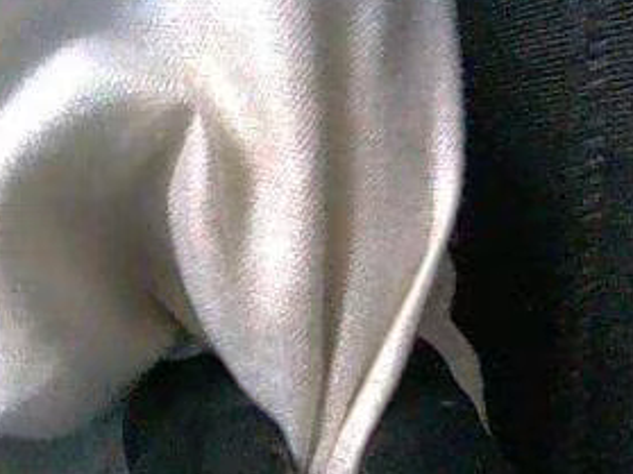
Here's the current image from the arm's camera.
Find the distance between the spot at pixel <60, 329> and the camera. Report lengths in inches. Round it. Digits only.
3
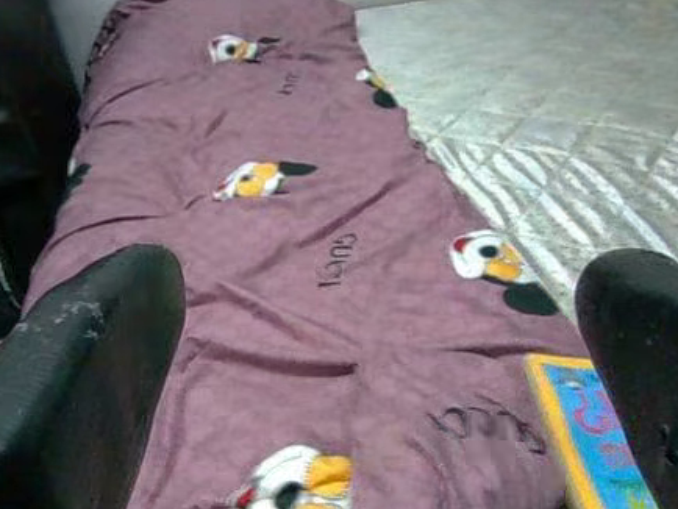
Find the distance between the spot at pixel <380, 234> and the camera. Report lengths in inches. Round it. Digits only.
26
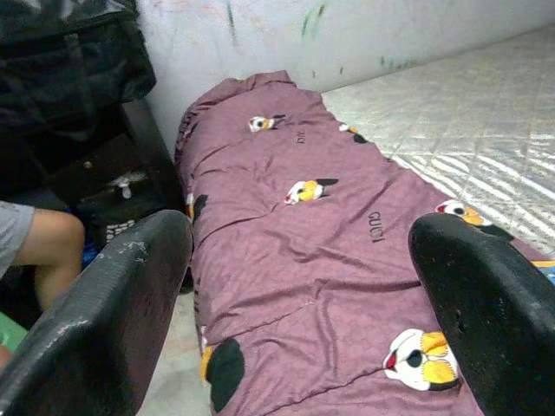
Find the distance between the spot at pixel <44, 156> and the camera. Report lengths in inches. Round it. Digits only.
40
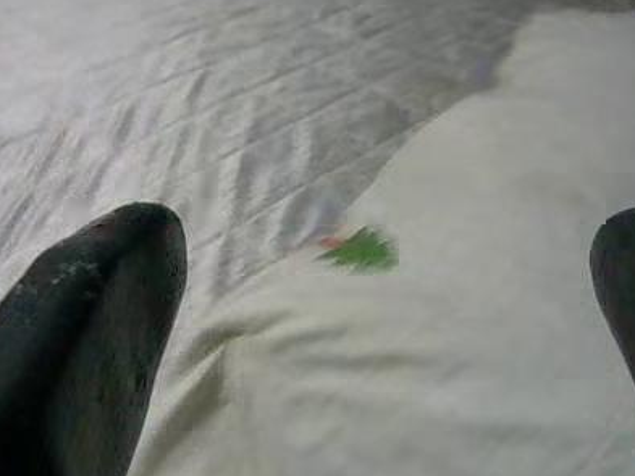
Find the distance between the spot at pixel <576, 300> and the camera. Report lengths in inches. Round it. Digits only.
13
